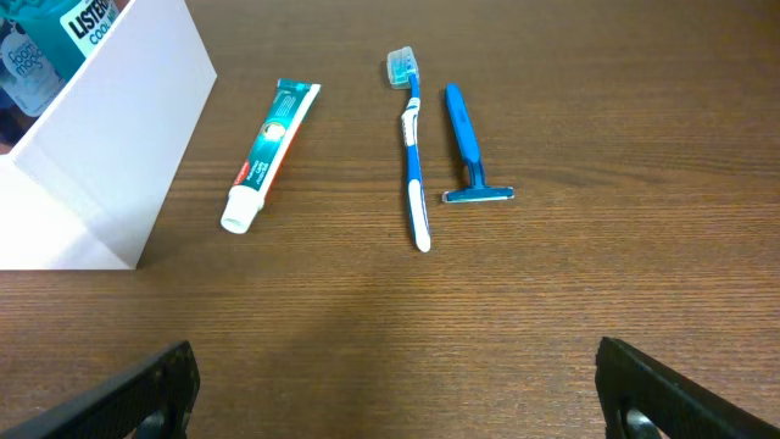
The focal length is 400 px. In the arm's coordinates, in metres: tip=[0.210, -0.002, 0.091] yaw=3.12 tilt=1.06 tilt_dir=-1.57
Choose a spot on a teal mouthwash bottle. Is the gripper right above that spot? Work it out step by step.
Teal mouthwash bottle: at (66, 24)
Going straight down, the gripper lands at: (394, 432)
Offset right in the picture ≈ -0.177 m
Offset up in the picture ≈ 0.182 m
Picture right, in the arm's axes = (cos(yaw), sin(yaw)) = (cos(3.12), sin(3.12)) = (-1.000, 0.022)
Picture up, in the arm's axes = (-sin(yaw), cos(yaw)) = (-0.022, -1.000)
Move = offset right × picture right + offset up × picture up = -0.177 × (-1.000, 0.022) + 0.182 × (-0.022, -1.000) = (0.173, -0.186) m
New position = tip + move = (0.210, -0.002) + (0.173, -0.186) = (0.383, -0.188) m
Distance to move = √(0.173² + (-0.186)²) = 0.254 m
Lined up (within 0.02 m)? 0.254 ≥ 0.02, so no
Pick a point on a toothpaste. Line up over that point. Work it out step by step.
Toothpaste: at (296, 93)
Going straight down, the gripper lands at: (394, 432)
Offset right in the picture ≈ -0.076 m
Offset up in the picture ≈ 0.234 m
Picture right, in the arm's axes = (cos(yaw), sin(yaw)) = (cos(3.12), sin(3.12)) = (-1.000, 0.022)
Picture up, in the arm's axes = (-sin(yaw), cos(yaw)) = (-0.022, -1.000)
Move = offset right × picture right + offset up × picture up = -0.076 × (-1.000, 0.022) + 0.234 × (-0.022, -1.000) = (0.071, -0.236) m
New position = tip + move = (0.210, -0.002) + (0.071, -0.236) = (0.281, -0.238) m
Distance to move = √(0.071² + (-0.236)²) = 0.246 m
Lined up before moving (within 0.02 m)? 0.246 ≥ 0.02, so no
